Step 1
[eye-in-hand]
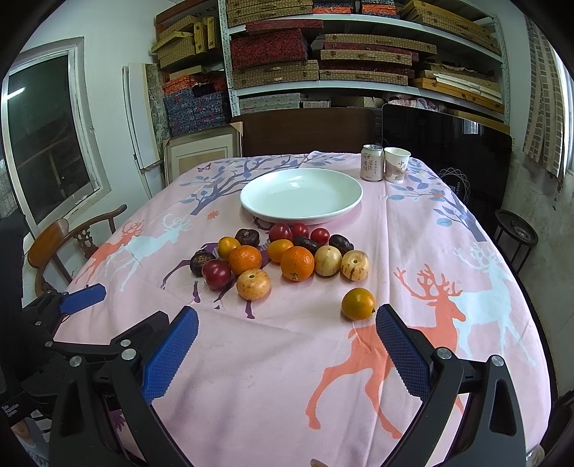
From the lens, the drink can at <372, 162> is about 0.512 metres away.
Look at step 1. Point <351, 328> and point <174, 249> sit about 0.338 metres from each other.
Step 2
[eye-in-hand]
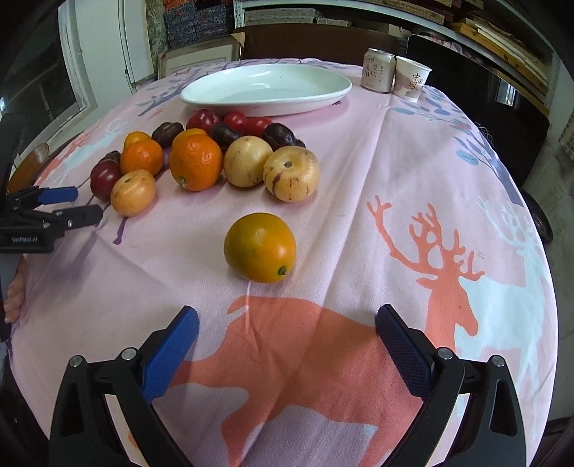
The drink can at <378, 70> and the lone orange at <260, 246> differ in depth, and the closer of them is the lone orange.
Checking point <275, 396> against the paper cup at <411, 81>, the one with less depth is point <275, 396>.
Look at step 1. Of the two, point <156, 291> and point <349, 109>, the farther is point <349, 109>.
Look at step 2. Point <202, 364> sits 0.097 metres from the camera.
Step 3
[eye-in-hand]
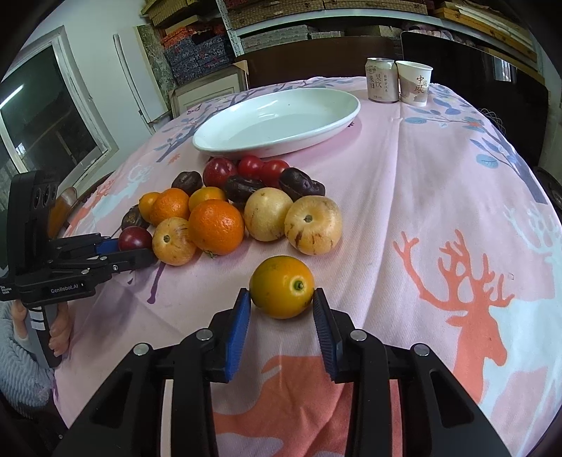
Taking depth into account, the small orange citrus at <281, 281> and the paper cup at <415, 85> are 0.407 metres apart.
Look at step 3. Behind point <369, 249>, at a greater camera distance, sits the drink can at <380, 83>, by 0.149 metres.
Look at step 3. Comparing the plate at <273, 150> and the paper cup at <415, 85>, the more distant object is the paper cup.
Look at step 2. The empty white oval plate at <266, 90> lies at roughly 0.294 metres from the camera.
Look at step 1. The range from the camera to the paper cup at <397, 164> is 0.487 metres.
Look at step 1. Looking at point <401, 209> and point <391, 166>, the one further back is point <391, 166>.
